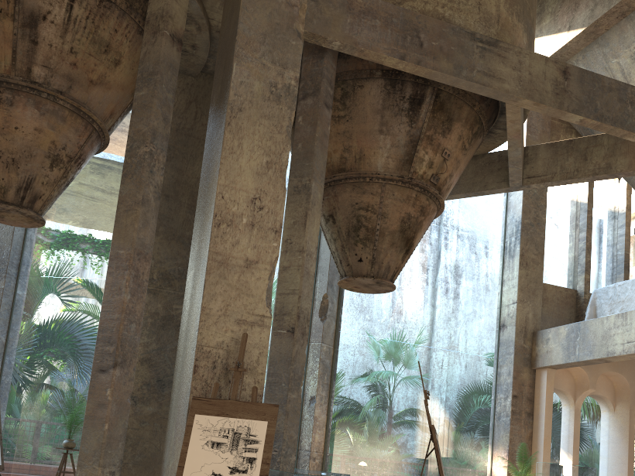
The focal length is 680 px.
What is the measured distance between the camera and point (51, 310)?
52723mm

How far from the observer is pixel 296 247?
7.76 meters

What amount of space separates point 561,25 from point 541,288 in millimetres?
5017

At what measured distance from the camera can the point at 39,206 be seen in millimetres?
8185

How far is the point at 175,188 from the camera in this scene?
31.5ft

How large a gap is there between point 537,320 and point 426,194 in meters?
5.15

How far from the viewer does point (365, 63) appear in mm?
9048

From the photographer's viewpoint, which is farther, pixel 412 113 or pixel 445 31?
pixel 412 113

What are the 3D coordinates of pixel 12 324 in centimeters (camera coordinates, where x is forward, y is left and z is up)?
(3473, 1586, -445)

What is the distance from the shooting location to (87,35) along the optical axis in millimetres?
8025

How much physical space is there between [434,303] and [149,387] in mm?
48290

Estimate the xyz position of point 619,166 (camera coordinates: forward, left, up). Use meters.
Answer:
(10.26, -4.35, 1.00)

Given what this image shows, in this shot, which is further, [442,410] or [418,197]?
[442,410]

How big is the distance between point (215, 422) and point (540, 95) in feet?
19.6

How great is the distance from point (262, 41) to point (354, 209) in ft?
10.6

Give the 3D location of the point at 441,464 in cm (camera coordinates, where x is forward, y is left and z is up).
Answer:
(535, -101, -182)

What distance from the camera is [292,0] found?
22.3 ft

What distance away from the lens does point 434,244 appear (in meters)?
56.9

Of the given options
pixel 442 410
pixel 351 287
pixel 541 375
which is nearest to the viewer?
pixel 351 287

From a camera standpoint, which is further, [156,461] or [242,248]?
[156,461]

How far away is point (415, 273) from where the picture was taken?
55984 millimetres

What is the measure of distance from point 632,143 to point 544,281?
169ft

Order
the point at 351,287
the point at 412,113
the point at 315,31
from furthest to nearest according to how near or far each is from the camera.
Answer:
1. the point at 351,287
2. the point at 412,113
3. the point at 315,31
